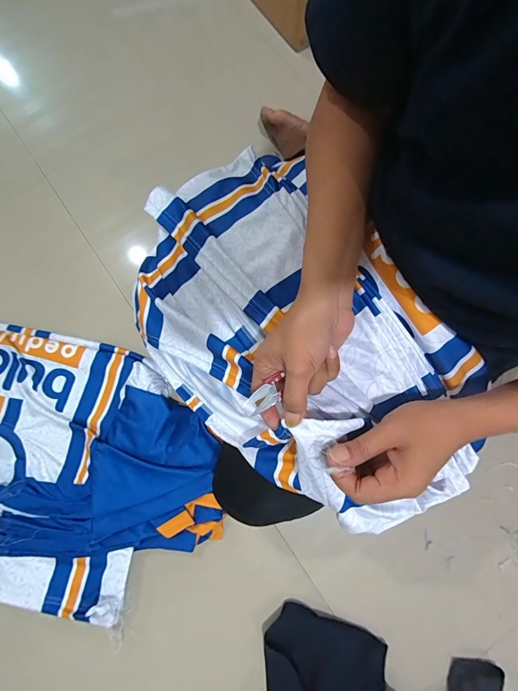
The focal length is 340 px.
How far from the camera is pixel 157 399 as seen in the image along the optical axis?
0.578 meters

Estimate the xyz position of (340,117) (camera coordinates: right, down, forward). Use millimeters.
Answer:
(87, -244, 359)

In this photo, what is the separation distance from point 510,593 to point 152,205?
82.0 cm

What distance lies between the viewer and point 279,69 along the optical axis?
88.2 cm

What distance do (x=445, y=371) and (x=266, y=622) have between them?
491 millimetres

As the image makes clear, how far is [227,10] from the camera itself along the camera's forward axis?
0.841 m

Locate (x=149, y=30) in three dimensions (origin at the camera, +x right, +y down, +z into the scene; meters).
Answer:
(-0.251, -0.718, 0.764)

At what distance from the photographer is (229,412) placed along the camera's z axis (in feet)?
1.541

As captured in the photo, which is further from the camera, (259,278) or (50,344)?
(50,344)

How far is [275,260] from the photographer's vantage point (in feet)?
1.411

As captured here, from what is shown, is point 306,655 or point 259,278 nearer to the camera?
point 259,278

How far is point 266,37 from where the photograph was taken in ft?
2.695

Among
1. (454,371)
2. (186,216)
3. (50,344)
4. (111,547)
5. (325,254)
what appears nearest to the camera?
(325,254)

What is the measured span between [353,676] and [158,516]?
0.387 m

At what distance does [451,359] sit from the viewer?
0.391 metres

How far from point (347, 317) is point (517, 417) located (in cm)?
17.9

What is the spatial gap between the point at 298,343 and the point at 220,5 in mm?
1000

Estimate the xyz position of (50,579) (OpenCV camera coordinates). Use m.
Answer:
(-0.339, 0.381, 0.546)

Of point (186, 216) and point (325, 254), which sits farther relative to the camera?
point (186, 216)

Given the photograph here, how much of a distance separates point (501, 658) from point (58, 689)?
698 millimetres

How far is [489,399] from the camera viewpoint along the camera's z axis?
0.322m

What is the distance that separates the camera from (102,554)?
1.788ft

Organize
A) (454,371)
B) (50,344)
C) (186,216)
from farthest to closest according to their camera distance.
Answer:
(50,344) > (186,216) > (454,371)
